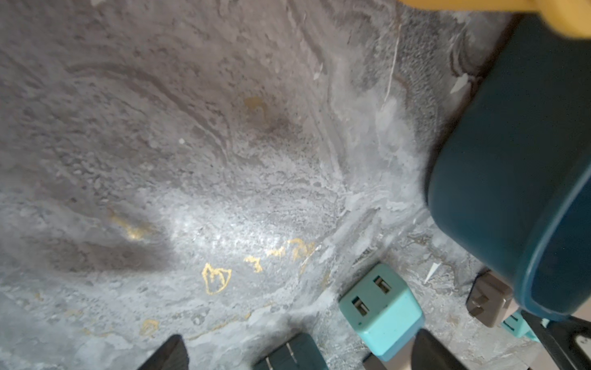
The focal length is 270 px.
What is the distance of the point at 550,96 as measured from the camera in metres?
0.110

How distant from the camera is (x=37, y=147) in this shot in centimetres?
8.0

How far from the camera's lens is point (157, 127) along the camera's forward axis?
0.092 m

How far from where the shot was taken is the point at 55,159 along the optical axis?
0.083 m

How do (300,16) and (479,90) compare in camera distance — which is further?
(479,90)

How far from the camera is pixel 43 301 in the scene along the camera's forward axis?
97 mm

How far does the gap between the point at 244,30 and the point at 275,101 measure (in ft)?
0.081

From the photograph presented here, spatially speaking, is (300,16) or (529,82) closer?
(300,16)

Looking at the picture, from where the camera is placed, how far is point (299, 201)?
0.129 m

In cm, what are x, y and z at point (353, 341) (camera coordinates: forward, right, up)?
(19.8, 4.2, -10.7)

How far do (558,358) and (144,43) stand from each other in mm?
333

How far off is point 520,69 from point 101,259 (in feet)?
0.631

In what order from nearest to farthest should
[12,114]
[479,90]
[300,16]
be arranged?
1. [12,114]
2. [300,16]
3. [479,90]

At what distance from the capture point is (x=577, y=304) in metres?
0.170

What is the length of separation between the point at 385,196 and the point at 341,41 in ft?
0.265

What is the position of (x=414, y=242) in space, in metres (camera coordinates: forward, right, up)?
(0.182, 0.080, -0.036)

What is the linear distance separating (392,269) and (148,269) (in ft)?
0.480

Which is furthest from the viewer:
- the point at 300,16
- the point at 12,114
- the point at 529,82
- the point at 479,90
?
the point at 479,90

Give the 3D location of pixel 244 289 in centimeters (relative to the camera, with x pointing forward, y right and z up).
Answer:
(13.5, -2.5, -4.8)

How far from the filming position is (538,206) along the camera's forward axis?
0.335 feet

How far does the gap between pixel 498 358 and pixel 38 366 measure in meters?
0.534

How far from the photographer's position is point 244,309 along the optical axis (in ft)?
0.458

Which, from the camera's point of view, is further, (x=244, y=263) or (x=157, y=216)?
(x=244, y=263)
